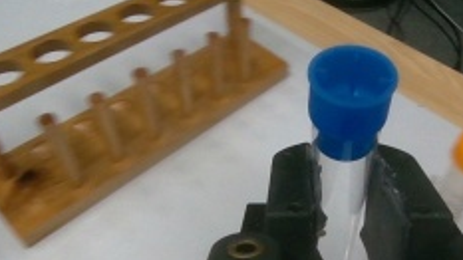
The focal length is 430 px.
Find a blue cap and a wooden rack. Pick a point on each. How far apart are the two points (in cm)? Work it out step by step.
Blue cap: pixel (352, 74), depth: about 6.9 cm
Wooden rack: pixel (42, 181), depth: about 27.9 cm
Difference in the image plane: about 17.6 cm
Depth difference = 27.9 - 6.9 = 21.0 cm
Distance = sqrt(difference in the image plane^2 + depth difference^2) = sqrt(17.6^2 + 21.0^2) = 27.4 cm
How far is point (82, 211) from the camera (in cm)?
28.2
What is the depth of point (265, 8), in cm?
49.2
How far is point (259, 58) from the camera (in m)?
0.377
